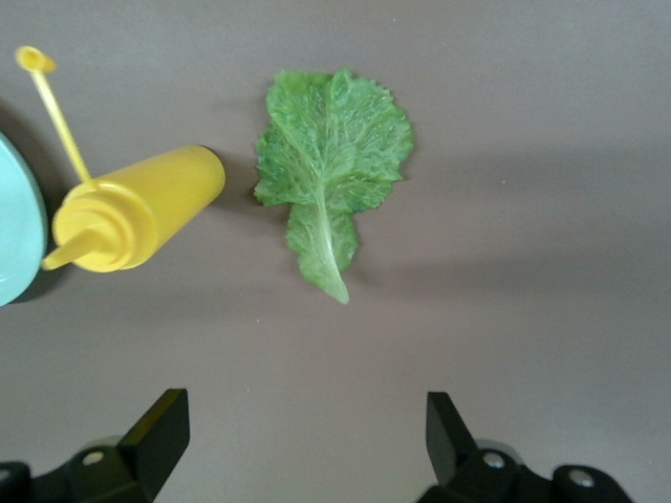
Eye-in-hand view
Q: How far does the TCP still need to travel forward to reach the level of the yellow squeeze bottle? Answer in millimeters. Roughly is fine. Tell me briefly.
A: Close to 41 mm.
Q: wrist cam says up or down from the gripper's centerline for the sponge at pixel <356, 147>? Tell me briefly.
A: I can't spot any sponge.
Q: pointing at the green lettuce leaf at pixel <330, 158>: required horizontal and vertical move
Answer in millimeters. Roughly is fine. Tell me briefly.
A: Move 7 mm right and 113 mm up.
